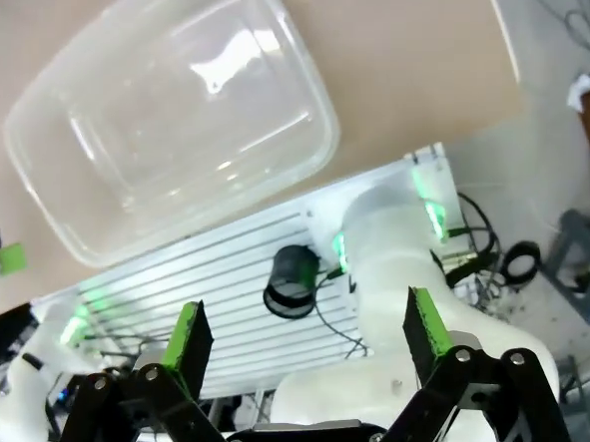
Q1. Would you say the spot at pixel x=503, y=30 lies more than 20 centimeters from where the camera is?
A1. Yes.

